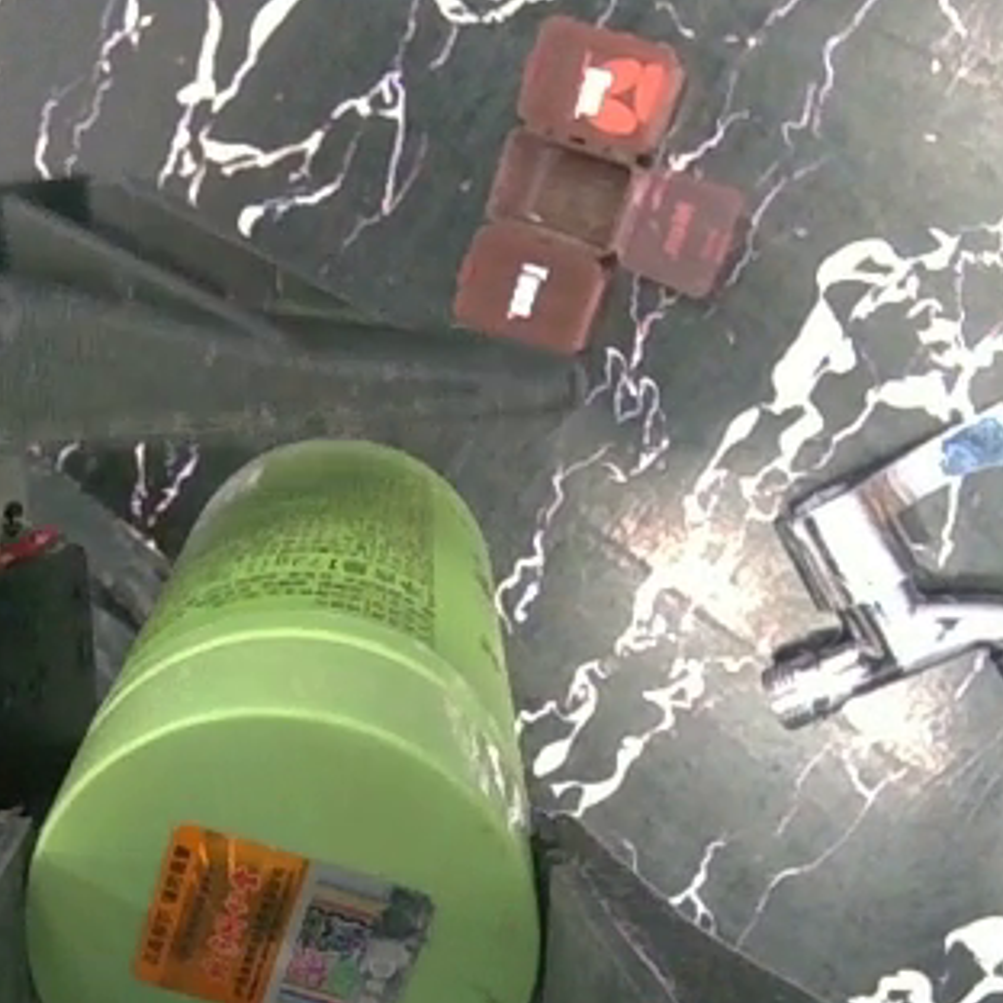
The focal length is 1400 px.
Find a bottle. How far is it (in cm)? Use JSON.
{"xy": [278, 869], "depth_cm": 13.0}
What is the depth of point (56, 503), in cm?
51.4
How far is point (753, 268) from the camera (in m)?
0.393
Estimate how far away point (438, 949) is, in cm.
13.1
